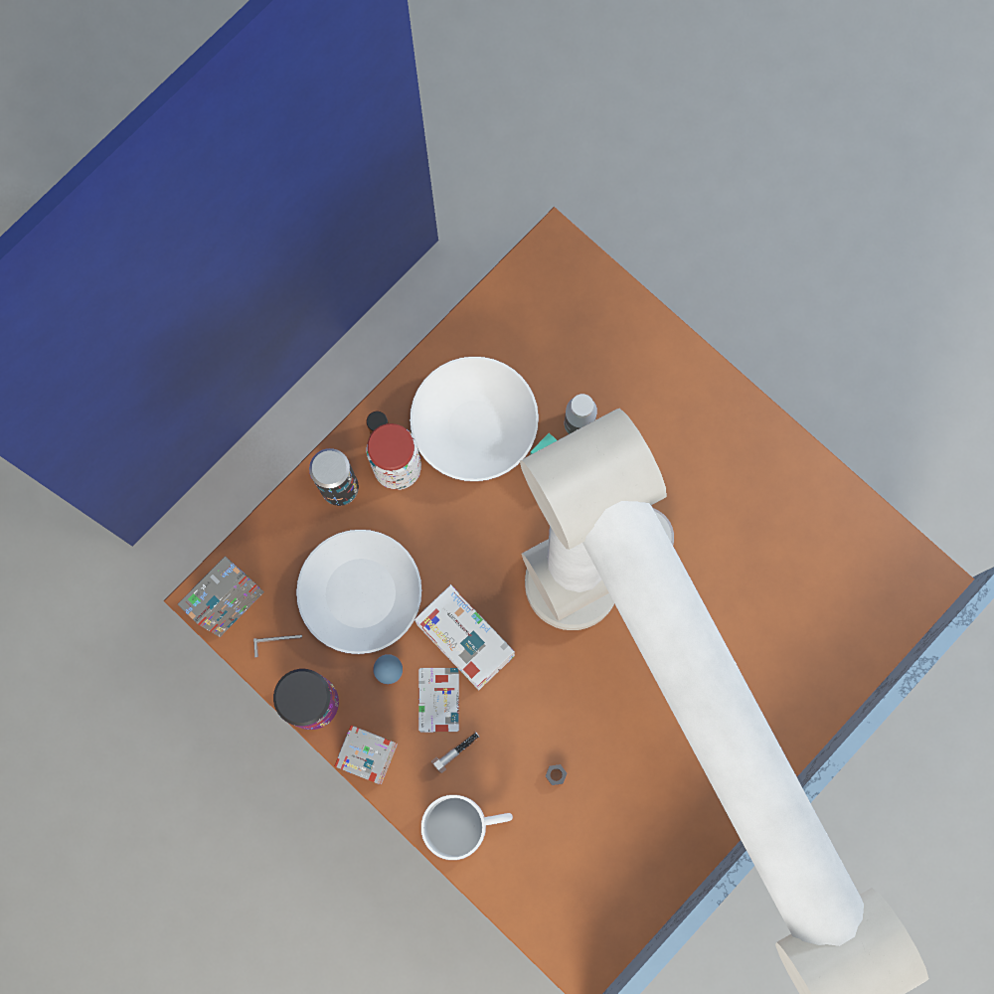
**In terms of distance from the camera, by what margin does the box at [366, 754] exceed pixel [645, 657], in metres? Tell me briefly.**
0.55 metres.

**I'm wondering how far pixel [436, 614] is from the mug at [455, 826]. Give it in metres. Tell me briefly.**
About 0.29 metres.

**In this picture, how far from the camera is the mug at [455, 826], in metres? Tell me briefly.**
About 2.11 metres from the camera.

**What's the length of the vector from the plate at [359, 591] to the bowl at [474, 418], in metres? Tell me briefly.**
Estimated: 0.29 metres.

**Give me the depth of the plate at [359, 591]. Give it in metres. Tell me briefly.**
It's 2.17 metres away.

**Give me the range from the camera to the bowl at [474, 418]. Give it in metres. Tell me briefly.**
Estimated at 2.21 metres.

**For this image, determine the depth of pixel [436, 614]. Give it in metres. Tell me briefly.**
Approximately 2.09 metres.

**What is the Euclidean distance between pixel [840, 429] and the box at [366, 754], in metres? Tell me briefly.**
Around 1.26 metres, point to point.

